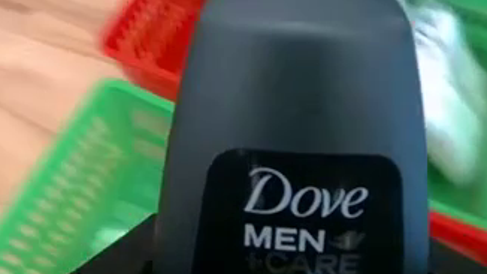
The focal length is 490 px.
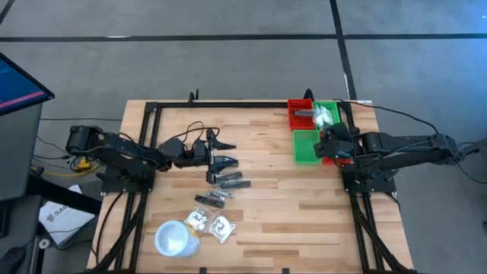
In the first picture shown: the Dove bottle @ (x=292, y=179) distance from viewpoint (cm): 7
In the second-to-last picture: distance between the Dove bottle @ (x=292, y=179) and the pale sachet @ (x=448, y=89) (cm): 22
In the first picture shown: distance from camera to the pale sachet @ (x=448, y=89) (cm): 26
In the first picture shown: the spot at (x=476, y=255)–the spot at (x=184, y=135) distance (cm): 21
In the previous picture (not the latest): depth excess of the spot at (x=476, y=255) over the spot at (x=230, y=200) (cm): 17
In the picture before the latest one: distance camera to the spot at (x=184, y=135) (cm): 7
